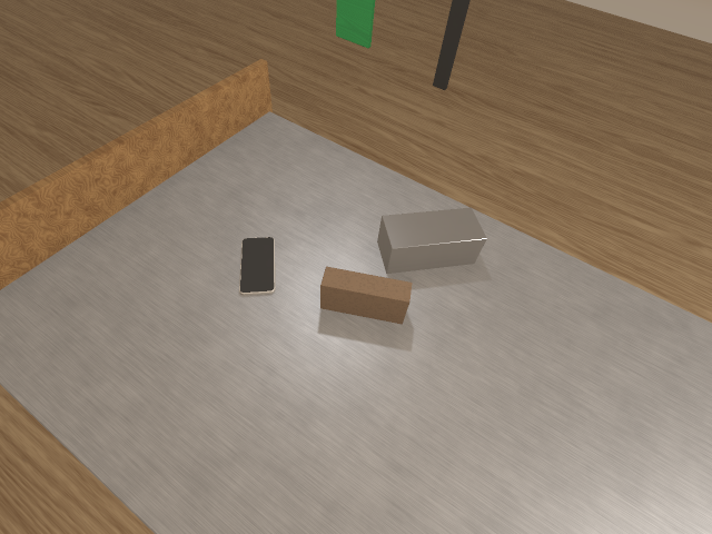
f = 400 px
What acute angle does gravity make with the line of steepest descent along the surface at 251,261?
90°
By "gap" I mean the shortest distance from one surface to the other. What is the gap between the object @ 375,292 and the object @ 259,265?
9.8 cm
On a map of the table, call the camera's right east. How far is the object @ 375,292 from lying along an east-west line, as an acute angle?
10°
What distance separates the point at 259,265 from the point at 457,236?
40.9 cm
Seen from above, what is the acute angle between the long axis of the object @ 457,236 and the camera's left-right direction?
11°
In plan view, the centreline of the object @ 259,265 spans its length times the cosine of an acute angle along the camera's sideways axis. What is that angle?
83°
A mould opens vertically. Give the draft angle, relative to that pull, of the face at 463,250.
0°
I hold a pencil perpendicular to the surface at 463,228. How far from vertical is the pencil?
0°
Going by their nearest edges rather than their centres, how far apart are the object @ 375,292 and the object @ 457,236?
6.9 cm
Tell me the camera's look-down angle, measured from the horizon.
53°
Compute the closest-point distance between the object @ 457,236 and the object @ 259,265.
22.6 cm
